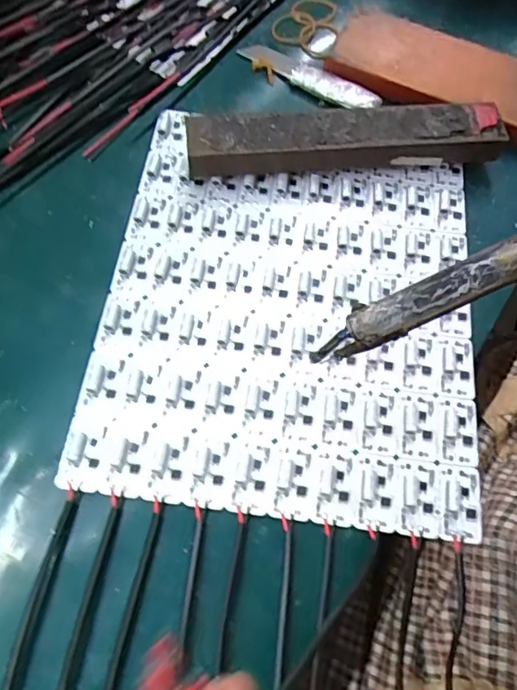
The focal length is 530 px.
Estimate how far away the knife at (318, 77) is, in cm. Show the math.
Edges: (243, 48), (373, 107)
Physical size across the view ≈ 9.9 cm
Size in pixels = √((373 − 243)² + (107 − 48)²) = 143 px
Depth = focal length × physical size / size in pixels = 530 × 9.9 / 143 = 36.7 cm
